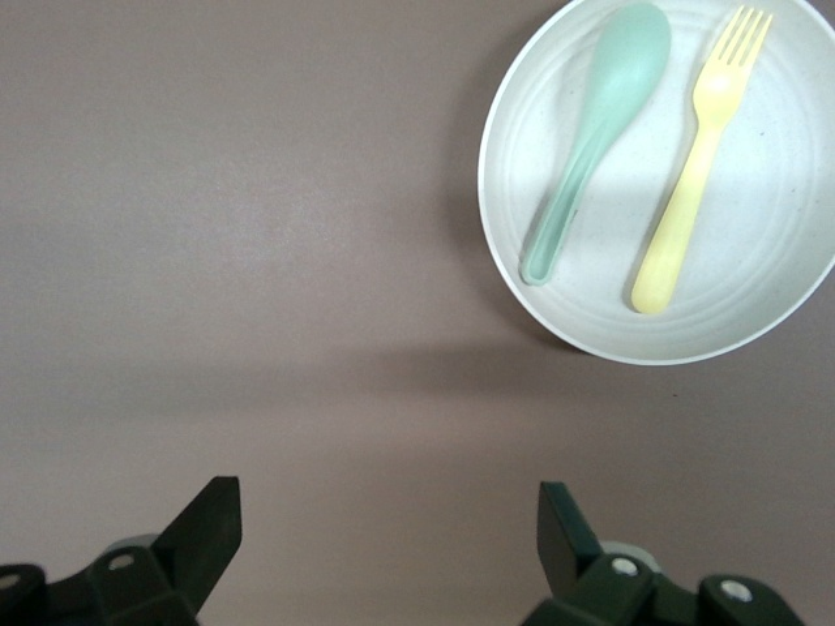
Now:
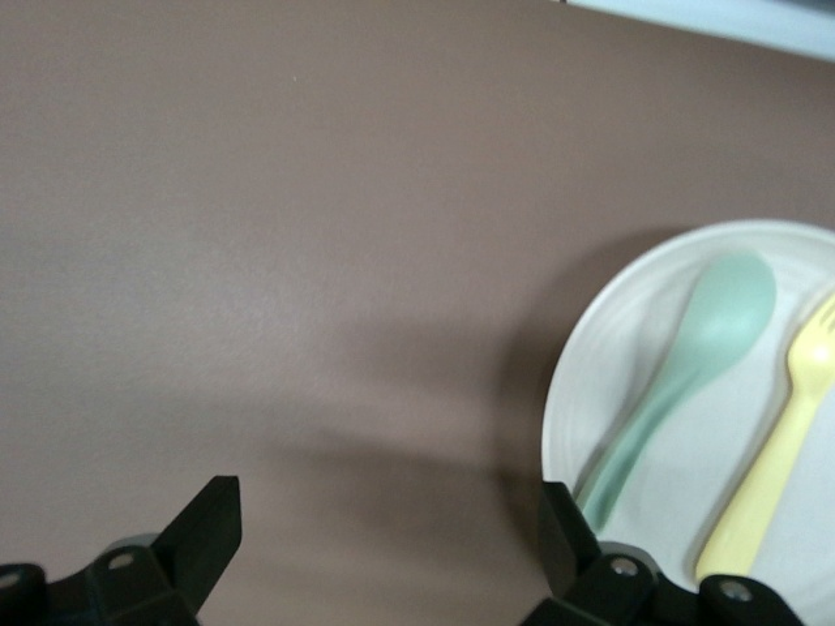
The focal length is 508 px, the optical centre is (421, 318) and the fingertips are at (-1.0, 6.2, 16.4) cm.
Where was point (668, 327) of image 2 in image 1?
[581, 93]
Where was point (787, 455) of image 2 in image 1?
[698, 182]
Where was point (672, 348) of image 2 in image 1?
[584, 112]
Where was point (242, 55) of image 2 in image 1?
out of view
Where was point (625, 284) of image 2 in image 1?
[532, 60]
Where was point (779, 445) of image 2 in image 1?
[690, 177]
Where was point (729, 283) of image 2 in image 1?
[624, 37]
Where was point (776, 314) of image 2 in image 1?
[676, 57]
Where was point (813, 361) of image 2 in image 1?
[713, 94]
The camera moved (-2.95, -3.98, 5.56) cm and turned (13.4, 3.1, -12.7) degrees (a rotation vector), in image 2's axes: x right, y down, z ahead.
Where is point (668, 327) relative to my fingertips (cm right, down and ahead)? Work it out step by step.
Match in image 1: (581, 93)
Lens distortion: small
With the camera's turn undone = (581, 93) rotated by (-13.4, -3.1, 12.7) degrees = (572, 259)
Disparity in x = 572 − 668 = -96 px
Pixels from centre = 572 − 421 = 151 px
Depth = (focal length × move right − pixels from centre × move ahead) / disparity = (508 × (-2.95) − 151 × 5.56) / (-96) = (-1498.6 − 839.56) / (-96) = -2338.16 / (-96) = 24.4 cm
Right of the camera ≈ 12.0 cm
Down from the camera ≈ 0.5 cm
Offset = (right, down, depth) − fingertips = (12.0, 0.5, 24.4) − (-1.0, 6.2, 16.4) = (13.0, -5.7, 8.0) cm
Between the fingers? no
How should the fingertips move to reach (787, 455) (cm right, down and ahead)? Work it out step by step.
Match in image 1: (698, 182)
Lens distortion: small
With the camera's turn undone = (698, 182) rotated by (-13.4, -3.1, 12.7) degrees = (667, 363)
Disparity in x = 667 − 787 = -120 px
Pixels from centre = 667 − 421 = 246 px
Depth = (focal length × move right − pixels from centre × move ahead) / disparity = (508 × (-2.95) − 246 × 5.56) / (-120) = (-1498.6 − 1367.76) / (-120) = -2866.36 / (-120) = 23.9 cm
Right of the camera ≈ 17.4 cm
Down from the camera ≈ 6.6 cm
Offset = (right, down, depth) − fingertips = (17.4, 6.6, 23.9) − (-1.0, 6.2, 16.4) = (18.4, 0.4, 7.5) cm
Between the fingers? no
